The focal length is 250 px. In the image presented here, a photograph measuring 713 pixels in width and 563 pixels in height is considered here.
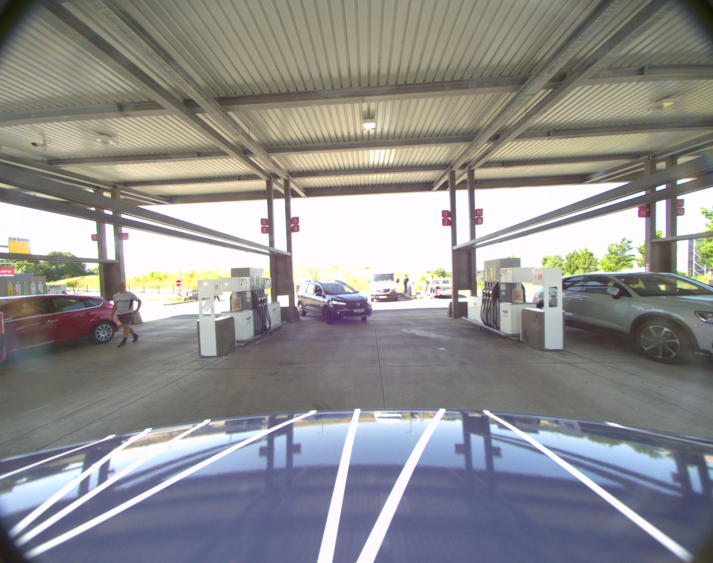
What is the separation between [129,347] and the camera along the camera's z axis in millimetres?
7131

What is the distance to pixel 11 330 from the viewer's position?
532 cm

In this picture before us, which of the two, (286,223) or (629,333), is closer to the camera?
(629,333)

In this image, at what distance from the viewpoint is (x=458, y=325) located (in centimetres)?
888

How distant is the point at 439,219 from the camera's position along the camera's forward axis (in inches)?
369

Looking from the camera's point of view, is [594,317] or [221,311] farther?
[221,311]

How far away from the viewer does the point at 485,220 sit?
923cm

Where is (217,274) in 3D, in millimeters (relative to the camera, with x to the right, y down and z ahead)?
(-27996, -1916, 49784)

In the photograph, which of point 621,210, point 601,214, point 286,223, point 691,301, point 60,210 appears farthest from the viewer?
point 286,223

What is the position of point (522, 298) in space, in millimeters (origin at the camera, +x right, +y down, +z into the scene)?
(4001, 359, 6091)

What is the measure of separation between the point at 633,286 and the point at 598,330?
104 cm

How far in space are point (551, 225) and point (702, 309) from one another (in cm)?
257

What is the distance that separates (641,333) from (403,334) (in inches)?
194

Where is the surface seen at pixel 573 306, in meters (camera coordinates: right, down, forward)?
(4.99, 0.51, 5.80)

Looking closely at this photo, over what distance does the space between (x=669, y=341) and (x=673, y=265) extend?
8.26m

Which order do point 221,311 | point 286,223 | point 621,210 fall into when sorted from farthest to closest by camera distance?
point 221,311, point 286,223, point 621,210

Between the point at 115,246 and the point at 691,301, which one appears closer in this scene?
the point at 691,301

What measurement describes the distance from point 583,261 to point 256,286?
36.4 meters

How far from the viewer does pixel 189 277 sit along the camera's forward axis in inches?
1968

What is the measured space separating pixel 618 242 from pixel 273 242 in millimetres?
39377

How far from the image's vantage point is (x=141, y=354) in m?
6.36

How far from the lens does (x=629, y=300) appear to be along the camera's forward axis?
4.56 meters

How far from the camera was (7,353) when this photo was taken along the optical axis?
525 cm
